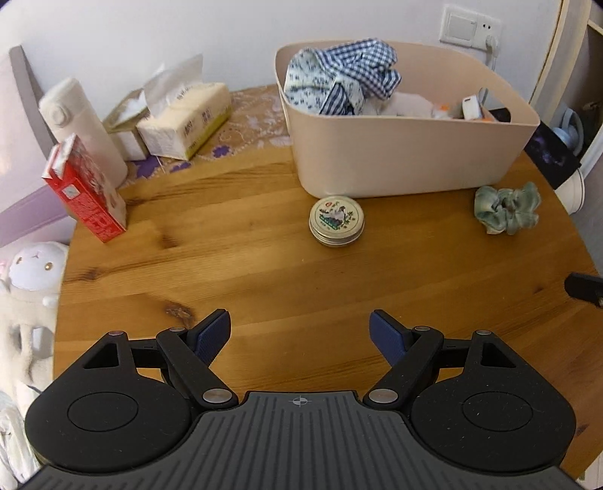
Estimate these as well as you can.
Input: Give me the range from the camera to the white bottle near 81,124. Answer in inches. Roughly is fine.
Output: Looks like 10 in.
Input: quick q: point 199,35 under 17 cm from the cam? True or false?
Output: false
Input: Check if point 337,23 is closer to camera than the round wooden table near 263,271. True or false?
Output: false
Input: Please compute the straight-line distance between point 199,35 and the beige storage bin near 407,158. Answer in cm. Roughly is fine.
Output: Around 39 cm, point to point.
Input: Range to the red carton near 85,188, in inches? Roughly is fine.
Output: Looks like 9 in.
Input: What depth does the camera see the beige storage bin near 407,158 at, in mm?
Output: Estimated at 234 mm.
